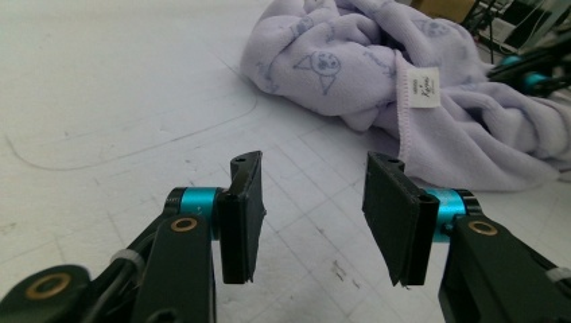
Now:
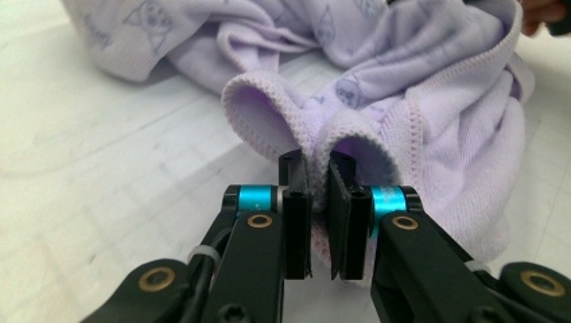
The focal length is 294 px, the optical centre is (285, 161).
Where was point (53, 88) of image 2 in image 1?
[91, 86]
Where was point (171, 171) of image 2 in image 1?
hidden
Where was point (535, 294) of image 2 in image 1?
on the gripper
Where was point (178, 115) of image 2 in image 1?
[211, 134]
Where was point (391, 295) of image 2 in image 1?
on the gripper
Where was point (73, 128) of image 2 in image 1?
[105, 129]
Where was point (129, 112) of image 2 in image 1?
[163, 123]
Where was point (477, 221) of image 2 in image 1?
hidden
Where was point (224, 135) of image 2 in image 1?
hidden
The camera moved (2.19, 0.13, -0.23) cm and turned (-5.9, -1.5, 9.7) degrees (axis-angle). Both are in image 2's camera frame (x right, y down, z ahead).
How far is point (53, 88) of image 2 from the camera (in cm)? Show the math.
Same point in image 1: (91, 86)
Lens distortion: small
With the camera's turn undone = (91, 86) rotated by (5.9, 1.5, -9.7) degrees = (85, 89)
Disparity in x = 85 - 53 = 32 px
Pixels from centre = 85 - 285 = -200 px
Depth = (focal length * move right - pixels from centre * move ahead) / disparity = (294 * 2.19 - (-200) * (-0.23)) / 32 = (643.86 - 46) / 32 = 597.86 / 32 = 18.7 cm
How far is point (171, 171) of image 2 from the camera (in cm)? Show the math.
Same point in image 1: hidden, so can't triangulate
Depth by eye ~ 15.4 cm
